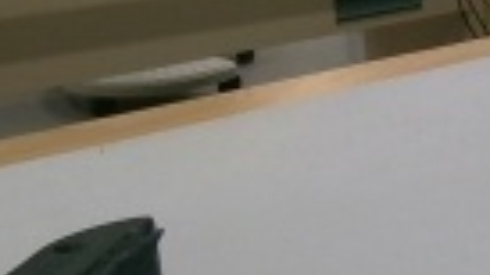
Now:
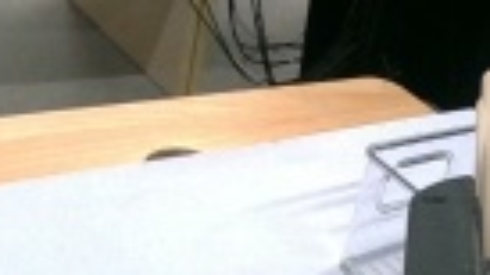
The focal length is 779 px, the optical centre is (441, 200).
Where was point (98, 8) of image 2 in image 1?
hidden
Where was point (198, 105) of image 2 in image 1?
out of view
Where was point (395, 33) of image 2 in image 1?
out of view
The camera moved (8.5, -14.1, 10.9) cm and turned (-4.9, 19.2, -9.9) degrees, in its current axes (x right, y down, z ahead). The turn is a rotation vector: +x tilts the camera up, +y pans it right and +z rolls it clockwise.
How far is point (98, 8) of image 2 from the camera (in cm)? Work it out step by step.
Match in image 1: hidden, so can't triangulate
Estimated depth: about 191.3 cm
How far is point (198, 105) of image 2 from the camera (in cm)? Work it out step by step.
Match in image 1: out of view, so can't triangulate
Estimated depth: about 55.7 cm
